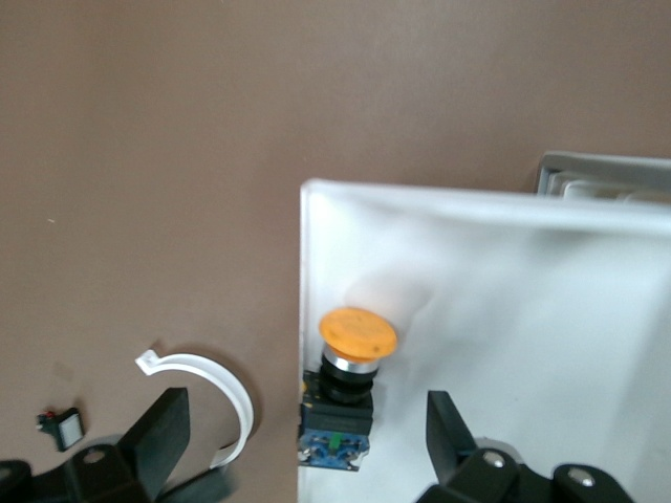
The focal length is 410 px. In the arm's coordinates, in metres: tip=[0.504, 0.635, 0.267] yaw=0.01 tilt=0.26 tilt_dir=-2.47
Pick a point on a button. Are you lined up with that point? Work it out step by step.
Button: at (347, 393)
Spot straight below the gripper: (331, 353)
Gap right in the image: about 0.008 m
Gap up in the image: about -0.023 m
Image right, in the arm's axes = (cos(yaw), sin(yaw)) = (cos(0.01), sin(0.01)) = (1.000, 0.010)
Image up, in the arm's axes = (-sin(yaw), cos(yaw)) = (-0.010, 1.000)
Move = gap right * image right + gap up * image up = 0.008 * (1.000, 0.010) + (-0.023) * (-0.010, 1.000) = (0.008, -0.023) m
New position = tip + move = (0.504, 0.635) + (0.008, -0.023) = (0.512, 0.612) m
Length of the move = sqrt(0.008^2 + (-0.023)^2) = 0.024 m
Lined up (within 0.02 m)? 0.024 >= 0.02, so no
